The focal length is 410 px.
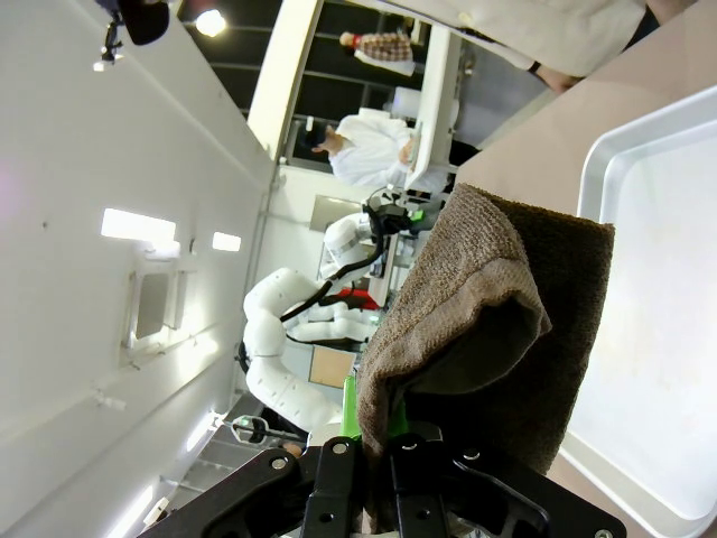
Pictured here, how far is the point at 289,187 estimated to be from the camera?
619.8cm

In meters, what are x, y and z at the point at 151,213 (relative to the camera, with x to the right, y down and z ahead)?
(-1.564, -0.483, 2.808)

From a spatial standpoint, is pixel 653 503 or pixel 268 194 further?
pixel 268 194

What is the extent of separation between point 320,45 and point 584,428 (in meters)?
7.190

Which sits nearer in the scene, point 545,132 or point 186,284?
point 545,132

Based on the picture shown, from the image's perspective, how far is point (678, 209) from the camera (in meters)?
0.292

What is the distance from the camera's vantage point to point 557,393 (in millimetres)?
128

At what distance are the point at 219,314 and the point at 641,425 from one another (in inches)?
195.52

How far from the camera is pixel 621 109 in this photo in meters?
0.394

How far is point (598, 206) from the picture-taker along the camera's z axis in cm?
42.6

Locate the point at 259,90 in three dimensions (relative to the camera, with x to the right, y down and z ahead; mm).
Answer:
(-1546, -2912, 5806)

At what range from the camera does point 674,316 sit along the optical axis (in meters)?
0.280

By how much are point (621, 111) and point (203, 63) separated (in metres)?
3.499

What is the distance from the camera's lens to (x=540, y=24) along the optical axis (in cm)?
50.1

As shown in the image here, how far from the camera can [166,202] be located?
3009 millimetres

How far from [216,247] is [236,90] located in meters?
2.900

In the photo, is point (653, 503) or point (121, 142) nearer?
point (653, 503)
